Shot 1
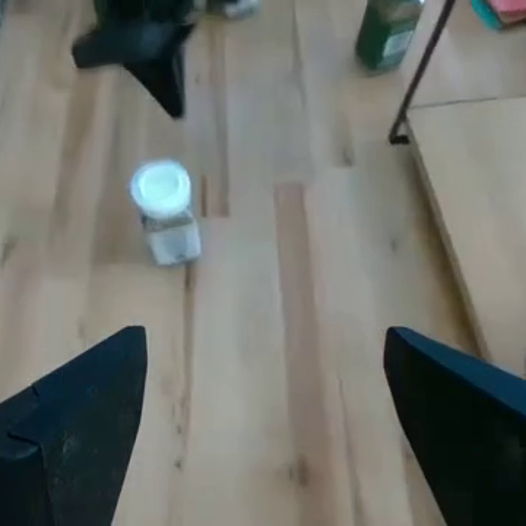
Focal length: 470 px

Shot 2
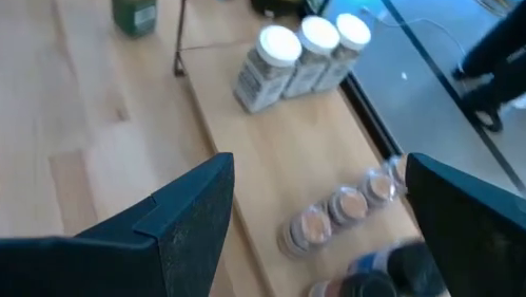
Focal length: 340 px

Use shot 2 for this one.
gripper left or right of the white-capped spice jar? left
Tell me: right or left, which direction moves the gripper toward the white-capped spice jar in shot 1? left
